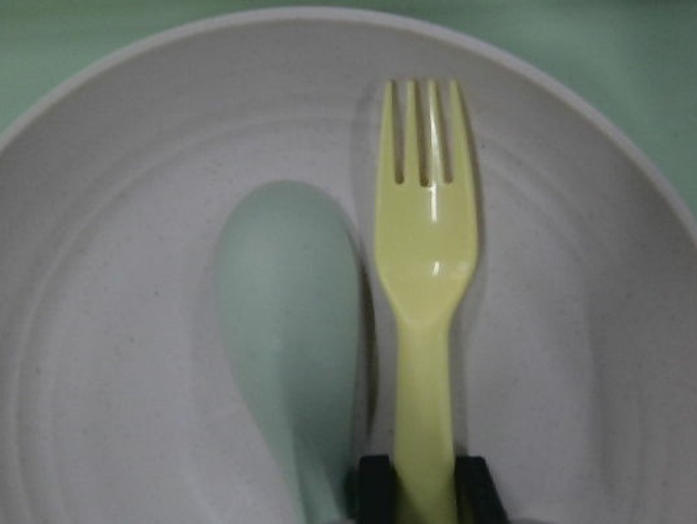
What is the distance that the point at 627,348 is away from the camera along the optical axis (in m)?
0.145

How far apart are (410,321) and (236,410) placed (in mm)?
54

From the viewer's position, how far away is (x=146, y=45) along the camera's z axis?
5.48 inches

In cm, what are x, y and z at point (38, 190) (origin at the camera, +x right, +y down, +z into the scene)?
(-7.5, -1.7, 15.2)

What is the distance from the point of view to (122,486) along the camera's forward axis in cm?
16.6

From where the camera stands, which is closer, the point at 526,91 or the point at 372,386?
the point at 526,91

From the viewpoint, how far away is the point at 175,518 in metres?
0.165

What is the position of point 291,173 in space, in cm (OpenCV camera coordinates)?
(-1.5, -2.3, 15.9)

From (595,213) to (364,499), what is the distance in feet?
0.277

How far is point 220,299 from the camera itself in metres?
0.158

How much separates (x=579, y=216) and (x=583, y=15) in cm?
5.4

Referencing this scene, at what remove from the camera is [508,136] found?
0.145 meters

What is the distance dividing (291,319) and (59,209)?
0.214 feet

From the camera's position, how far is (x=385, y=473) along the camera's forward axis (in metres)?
0.146

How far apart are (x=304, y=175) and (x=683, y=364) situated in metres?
0.102

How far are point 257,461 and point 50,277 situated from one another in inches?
2.83

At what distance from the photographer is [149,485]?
0.166 meters

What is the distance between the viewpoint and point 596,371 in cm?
14.9

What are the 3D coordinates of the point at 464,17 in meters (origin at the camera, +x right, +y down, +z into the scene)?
(0.030, -0.064, 0.159)

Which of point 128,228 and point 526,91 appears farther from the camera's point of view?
point 128,228
